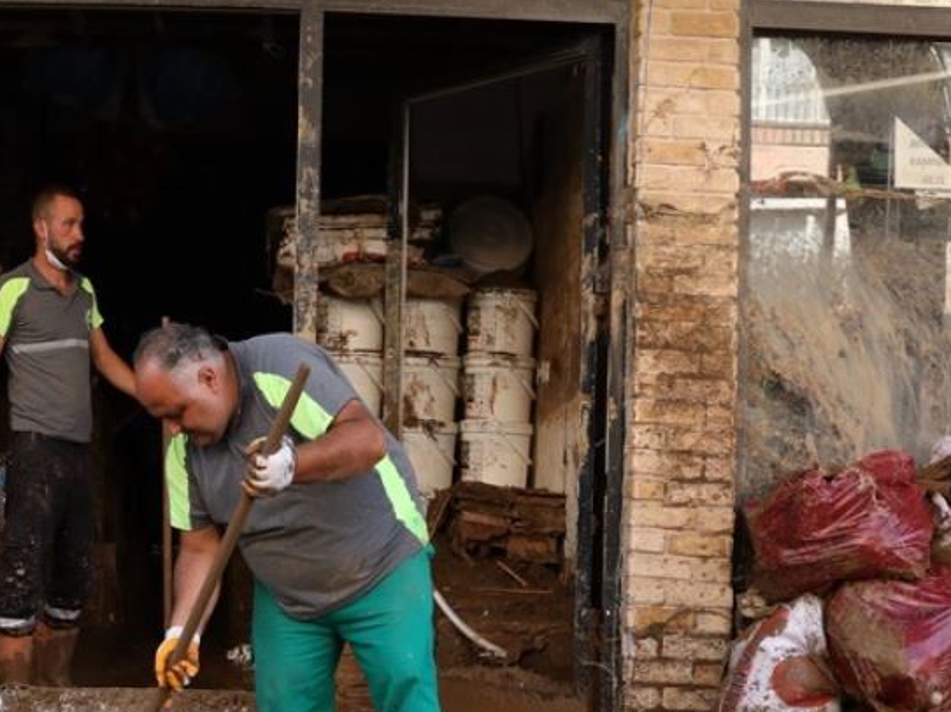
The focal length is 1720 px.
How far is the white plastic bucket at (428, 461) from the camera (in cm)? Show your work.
Edge pixels: (429, 427), (429, 497)
Actual size ~ 31.0 cm
Size in the image = 497 - 427 = 70 px
Depth = focal length * actual size / size in the image = 1720 * 31.0 / 70 = 761.7 cm
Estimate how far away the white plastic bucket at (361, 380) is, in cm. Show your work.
Edge pixels: (379, 353), (379, 418)
Actual size ~ 28.1 cm
Size in the image = 418 - 353 = 65 px
Depth = focal length * actual size / size in the image = 1720 * 28.1 / 65 = 743.6 cm
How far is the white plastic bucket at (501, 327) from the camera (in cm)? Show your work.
Edge pixels: (464, 324), (538, 324)
Actual size ~ 32.1 cm
Size in the image = 538 - 464 = 74 px
Depth = focal length * actual size / size in the image = 1720 * 32.1 / 74 = 746.1 cm
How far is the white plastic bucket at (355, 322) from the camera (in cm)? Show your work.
Edge pixels: (321, 326), (383, 326)
Actual size ~ 26.7 cm
Size in the image = 383 - 321 = 62 px
Depth = focal length * actual size / size in the image = 1720 * 26.7 / 62 = 740.7 cm
